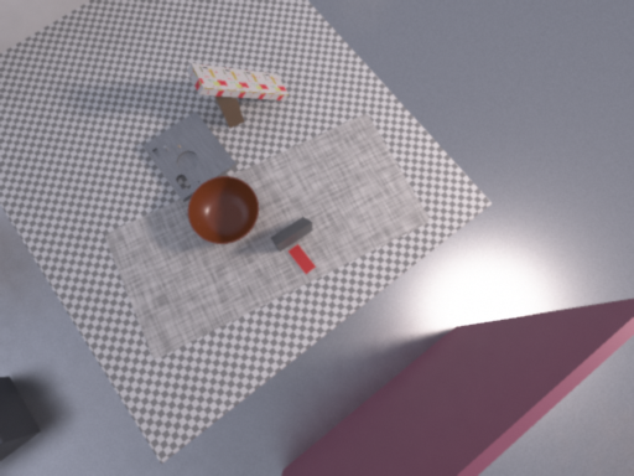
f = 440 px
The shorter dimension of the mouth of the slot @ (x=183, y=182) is 2.2 centimeters.
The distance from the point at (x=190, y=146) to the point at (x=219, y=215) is 17.6 centimeters.
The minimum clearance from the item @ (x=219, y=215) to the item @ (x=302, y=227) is 4.8 centimeters.
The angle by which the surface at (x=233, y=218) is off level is 0°.
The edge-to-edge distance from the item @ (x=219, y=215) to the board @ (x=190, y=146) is 2.9 centimeters.
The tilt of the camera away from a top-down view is 14°.
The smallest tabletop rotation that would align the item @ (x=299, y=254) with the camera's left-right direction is 52°.
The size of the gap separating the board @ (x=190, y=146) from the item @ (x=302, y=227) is 18.4 centimeters.
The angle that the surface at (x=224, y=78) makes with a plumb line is 49°.
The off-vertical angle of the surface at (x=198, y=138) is 90°.
